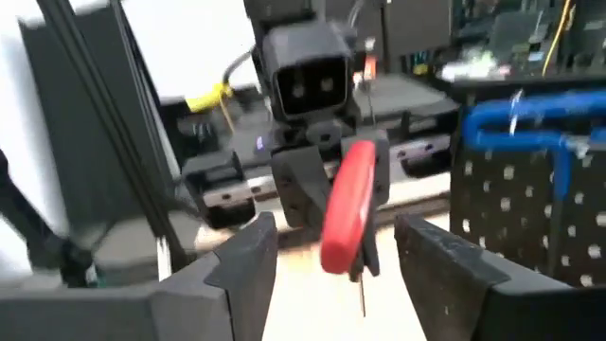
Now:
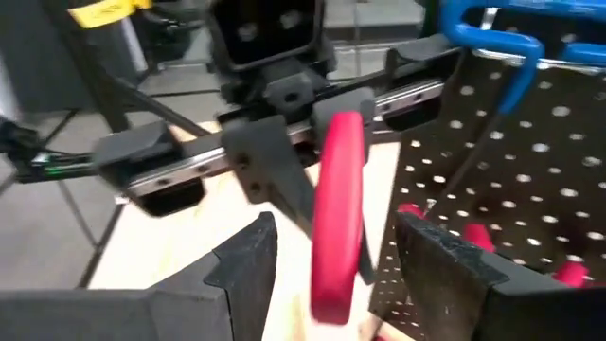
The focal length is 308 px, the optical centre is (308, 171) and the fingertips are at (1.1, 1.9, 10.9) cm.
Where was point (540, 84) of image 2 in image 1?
[582, 164]
